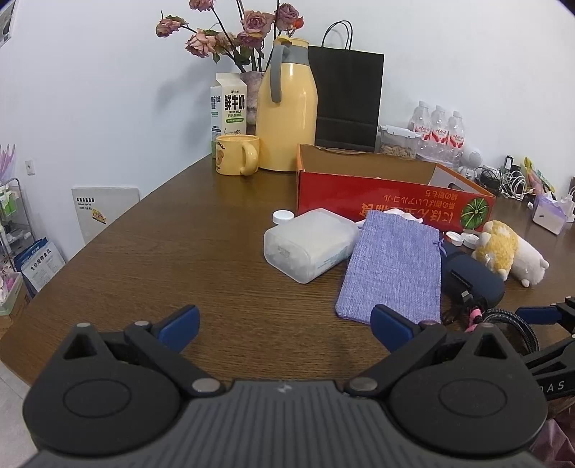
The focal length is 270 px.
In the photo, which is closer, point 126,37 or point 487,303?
point 487,303

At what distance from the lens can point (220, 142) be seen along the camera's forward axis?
1.724 feet

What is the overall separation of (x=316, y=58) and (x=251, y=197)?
455 millimetres

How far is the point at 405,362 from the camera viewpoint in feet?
0.23

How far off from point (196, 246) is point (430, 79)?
834 mm

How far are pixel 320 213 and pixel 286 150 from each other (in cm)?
32.2

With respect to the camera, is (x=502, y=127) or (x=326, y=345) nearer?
(x=326, y=345)

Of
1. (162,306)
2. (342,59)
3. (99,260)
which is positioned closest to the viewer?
(162,306)

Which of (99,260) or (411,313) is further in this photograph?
(99,260)

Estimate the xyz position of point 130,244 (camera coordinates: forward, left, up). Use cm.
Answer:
(29.9, 19.6, -0.5)

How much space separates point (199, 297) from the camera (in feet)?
0.76

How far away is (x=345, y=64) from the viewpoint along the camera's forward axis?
22.94 inches

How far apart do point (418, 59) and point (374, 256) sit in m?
0.75

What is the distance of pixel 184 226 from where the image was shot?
34.7cm

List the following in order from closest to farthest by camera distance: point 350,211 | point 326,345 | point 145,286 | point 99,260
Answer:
point 326,345 → point 145,286 → point 99,260 → point 350,211

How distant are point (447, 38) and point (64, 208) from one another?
176.5 cm

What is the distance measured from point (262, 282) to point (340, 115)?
1.859ft

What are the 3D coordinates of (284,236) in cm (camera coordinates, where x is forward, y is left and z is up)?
(25.5, 0.1, 0.4)

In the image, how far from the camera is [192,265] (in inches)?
10.72

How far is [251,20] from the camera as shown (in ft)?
1.49

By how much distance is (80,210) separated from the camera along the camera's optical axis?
0.99 m

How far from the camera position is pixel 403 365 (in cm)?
6.8

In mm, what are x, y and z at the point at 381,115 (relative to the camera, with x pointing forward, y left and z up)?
(731, -298, 386)
